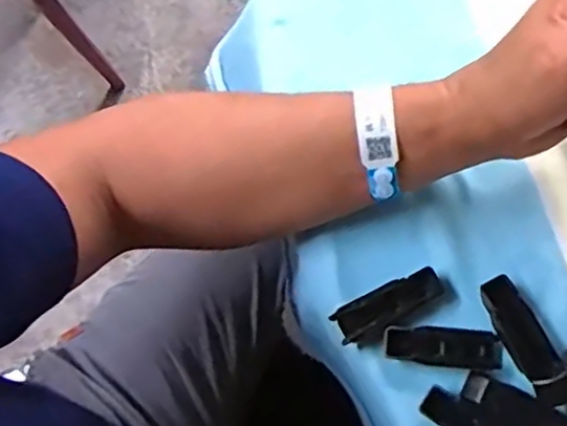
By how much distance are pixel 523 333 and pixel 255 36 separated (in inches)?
10.31

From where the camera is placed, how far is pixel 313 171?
38.6cm

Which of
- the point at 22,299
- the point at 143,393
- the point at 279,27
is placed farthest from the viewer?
the point at 143,393

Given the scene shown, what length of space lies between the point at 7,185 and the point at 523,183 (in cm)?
30.2

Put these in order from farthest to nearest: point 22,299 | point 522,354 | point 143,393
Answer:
point 143,393
point 522,354
point 22,299

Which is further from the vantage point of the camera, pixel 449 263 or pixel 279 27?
pixel 279 27

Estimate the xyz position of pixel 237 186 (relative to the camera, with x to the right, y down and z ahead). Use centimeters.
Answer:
(-2.6, -1.5, 38.9)

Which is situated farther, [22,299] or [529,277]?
[529,277]

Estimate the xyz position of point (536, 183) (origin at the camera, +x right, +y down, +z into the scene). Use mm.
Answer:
(159, -19, 427)

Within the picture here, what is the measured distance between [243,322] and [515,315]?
1.201 feet

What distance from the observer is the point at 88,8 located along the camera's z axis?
1.468m

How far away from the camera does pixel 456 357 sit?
1.301 ft

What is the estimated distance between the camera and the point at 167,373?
0.684 meters

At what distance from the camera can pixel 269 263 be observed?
70.6cm

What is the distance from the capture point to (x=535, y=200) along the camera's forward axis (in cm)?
42.3

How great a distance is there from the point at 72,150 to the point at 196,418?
37.9 cm

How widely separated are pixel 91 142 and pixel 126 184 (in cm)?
3.2

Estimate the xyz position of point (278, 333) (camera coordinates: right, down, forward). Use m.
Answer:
(-0.005, 0.125, 0.714)

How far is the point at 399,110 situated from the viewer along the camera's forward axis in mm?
368

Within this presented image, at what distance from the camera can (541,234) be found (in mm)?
415

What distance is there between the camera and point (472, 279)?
1.364 ft

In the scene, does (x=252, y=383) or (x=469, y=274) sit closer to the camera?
(x=469, y=274)

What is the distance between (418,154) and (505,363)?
138mm
